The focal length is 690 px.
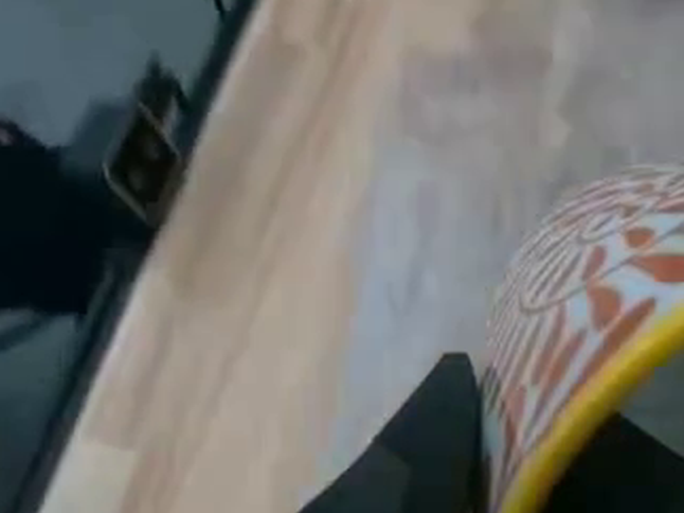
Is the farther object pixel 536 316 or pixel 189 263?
pixel 189 263

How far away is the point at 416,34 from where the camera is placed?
0.40m

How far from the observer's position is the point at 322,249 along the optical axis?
33.2 centimetres

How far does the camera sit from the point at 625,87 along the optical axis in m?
0.34

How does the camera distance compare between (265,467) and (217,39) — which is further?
(217,39)

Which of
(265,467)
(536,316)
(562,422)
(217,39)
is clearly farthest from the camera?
(217,39)

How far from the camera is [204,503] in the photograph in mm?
280

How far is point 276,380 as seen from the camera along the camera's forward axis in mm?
302

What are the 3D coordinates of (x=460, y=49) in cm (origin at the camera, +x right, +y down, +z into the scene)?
(6.7, -11.6, 38.0)

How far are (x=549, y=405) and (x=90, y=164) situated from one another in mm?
295

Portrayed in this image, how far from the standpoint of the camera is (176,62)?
43.1 cm

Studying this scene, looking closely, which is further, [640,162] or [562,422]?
[640,162]

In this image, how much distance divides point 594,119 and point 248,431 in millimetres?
221

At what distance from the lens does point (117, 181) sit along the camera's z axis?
0.33m

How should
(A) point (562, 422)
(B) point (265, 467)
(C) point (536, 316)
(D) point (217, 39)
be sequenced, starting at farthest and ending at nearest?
(D) point (217, 39) > (B) point (265, 467) > (C) point (536, 316) > (A) point (562, 422)

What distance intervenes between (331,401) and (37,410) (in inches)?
5.25

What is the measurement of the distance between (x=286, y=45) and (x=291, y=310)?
0.18 m

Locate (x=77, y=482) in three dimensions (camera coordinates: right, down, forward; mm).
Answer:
(-109, 94, 298)

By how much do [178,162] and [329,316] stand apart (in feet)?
0.40

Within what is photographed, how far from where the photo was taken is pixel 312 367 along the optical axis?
30.0 centimetres

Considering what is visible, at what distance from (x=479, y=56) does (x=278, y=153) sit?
4.84 inches

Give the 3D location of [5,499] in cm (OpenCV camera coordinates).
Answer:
(-13.7, 10.0, 29.7)

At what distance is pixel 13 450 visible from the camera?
310 millimetres
